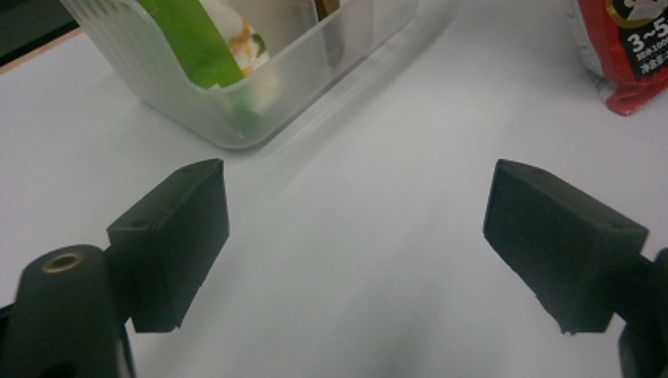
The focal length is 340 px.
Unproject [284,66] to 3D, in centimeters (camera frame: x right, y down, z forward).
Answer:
(-2.7, -6.7, 18.7)

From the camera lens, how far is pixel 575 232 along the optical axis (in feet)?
0.217

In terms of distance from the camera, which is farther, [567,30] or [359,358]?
[567,30]

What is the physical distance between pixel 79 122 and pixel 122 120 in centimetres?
3.4

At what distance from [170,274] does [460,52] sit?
26.1 centimetres

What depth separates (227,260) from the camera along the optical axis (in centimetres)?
16.6

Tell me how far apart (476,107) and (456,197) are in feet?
0.251

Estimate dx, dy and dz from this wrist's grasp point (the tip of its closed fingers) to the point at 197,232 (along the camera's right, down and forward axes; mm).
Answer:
(-39, 15, -22)

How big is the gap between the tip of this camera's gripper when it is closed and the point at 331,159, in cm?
9.6

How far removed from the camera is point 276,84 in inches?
7.44

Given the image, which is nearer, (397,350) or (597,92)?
(397,350)

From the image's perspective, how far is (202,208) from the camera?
0.288 feet

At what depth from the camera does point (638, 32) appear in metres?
0.186

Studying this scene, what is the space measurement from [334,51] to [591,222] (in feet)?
0.623

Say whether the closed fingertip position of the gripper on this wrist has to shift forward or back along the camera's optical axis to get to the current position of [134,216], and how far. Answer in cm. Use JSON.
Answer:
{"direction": "back", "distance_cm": 3.5}

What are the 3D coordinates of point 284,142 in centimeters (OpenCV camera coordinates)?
(-3.1, -2.9, 21.5)

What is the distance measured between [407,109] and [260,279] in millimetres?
141

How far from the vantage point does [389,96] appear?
235 mm

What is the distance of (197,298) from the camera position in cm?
15.5

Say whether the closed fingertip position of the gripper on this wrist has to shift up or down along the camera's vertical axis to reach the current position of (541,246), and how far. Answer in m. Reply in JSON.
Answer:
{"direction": "down", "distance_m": 0.017}

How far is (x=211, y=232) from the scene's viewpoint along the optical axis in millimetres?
92

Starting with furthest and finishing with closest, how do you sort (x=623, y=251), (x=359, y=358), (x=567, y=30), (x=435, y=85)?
(x=567, y=30), (x=435, y=85), (x=359, y=358), (x=623, y=251)

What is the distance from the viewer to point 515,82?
0.233 meters

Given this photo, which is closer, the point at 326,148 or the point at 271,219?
the point at 271,219

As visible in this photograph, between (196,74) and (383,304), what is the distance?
143 millimetres

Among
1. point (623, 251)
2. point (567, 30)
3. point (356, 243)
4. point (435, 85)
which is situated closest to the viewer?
point (623, 251)

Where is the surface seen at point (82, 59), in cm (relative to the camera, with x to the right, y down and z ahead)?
(-22.8, -11.8, 30.8)
